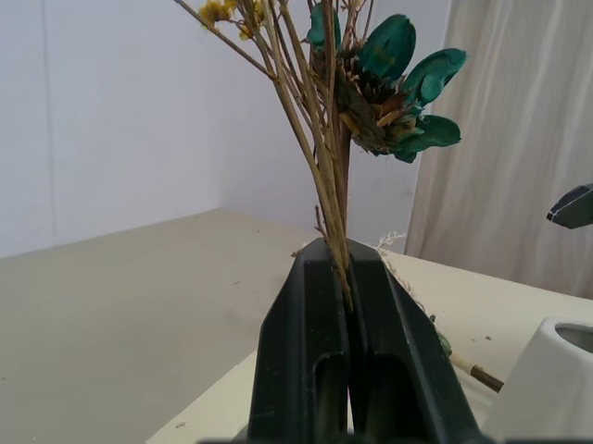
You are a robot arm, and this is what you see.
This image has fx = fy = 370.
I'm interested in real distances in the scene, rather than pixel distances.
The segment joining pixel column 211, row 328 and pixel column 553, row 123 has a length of 130 centimetres.
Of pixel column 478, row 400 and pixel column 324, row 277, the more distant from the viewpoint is pixel column 478, row 400.
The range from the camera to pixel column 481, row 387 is 34 centimetres.
